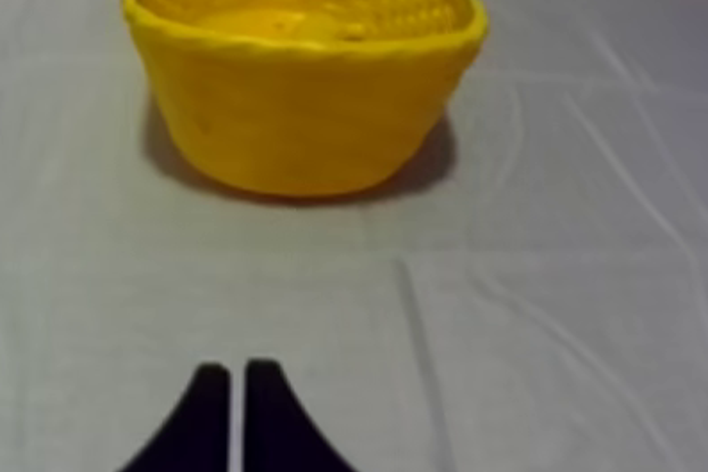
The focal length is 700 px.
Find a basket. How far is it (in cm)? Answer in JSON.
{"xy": [302, 72], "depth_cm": 28.2}
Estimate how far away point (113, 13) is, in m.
0.474
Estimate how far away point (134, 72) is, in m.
0.429
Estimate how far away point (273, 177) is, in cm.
34.4
